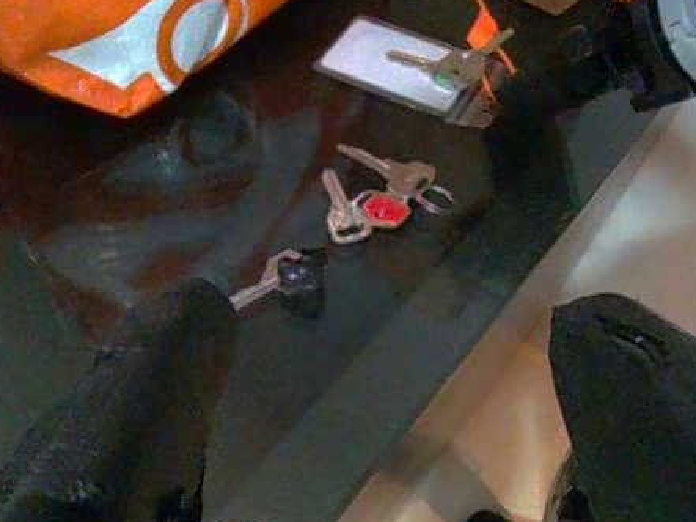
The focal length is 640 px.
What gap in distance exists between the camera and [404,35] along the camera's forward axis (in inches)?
15.50

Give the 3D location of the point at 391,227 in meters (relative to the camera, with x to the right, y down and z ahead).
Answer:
(0.021, -0.016, 0.309)

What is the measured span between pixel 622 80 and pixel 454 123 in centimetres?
9.6

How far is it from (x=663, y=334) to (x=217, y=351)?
0.060m

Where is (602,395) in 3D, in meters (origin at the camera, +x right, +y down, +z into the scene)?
(0.034, 0.018, 0.084)

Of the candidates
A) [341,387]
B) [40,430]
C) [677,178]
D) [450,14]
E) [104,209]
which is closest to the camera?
[40,430]

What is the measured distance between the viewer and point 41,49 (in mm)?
294

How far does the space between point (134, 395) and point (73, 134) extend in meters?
0.314

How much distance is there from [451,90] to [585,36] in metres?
0.101

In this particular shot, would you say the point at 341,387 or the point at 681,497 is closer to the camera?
the point at 681,497

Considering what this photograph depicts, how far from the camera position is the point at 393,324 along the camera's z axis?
0.290 meters

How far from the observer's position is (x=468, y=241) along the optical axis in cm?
31.7

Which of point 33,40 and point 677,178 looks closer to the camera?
point 33,40

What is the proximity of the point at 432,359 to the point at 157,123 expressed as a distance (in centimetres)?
19.7

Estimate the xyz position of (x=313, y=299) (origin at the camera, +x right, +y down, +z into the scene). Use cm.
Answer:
(-1.6, 1.8, 29.3)

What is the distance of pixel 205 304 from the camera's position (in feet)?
0.298

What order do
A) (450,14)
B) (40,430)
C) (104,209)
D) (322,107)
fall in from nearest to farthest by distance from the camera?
(40,430) < (104,209) < (322,107) < (450,14)

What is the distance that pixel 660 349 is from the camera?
0.262 feet

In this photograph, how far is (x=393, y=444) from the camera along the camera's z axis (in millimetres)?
264

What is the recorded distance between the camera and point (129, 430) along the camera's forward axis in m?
0.063

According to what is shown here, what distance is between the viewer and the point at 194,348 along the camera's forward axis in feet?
0.266

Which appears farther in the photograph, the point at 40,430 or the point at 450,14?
the point at 450,14

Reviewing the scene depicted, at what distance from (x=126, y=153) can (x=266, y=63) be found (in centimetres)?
10.1
